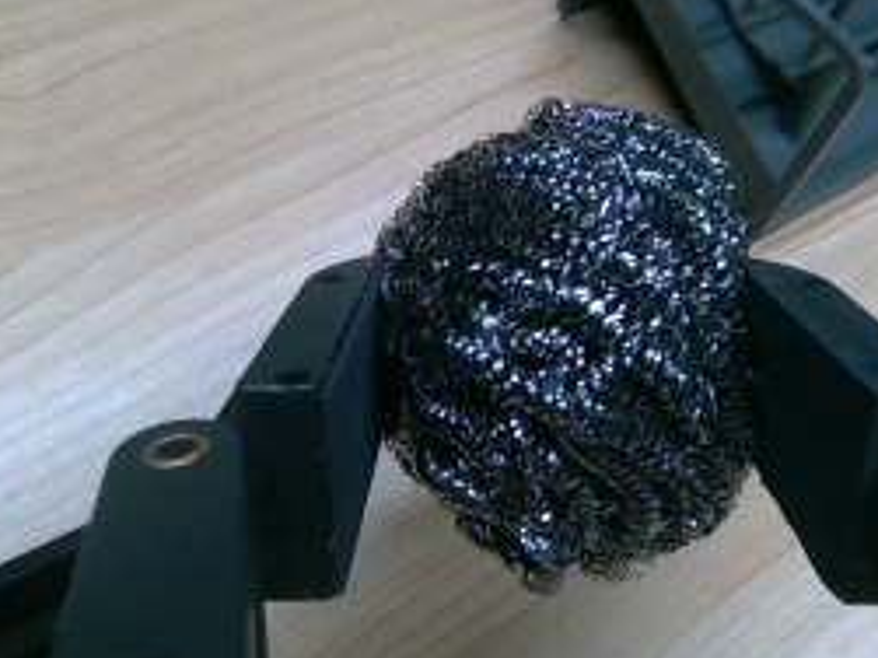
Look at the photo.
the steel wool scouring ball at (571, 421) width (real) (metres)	0.043
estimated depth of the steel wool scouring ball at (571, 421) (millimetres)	83
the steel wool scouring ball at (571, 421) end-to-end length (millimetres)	62
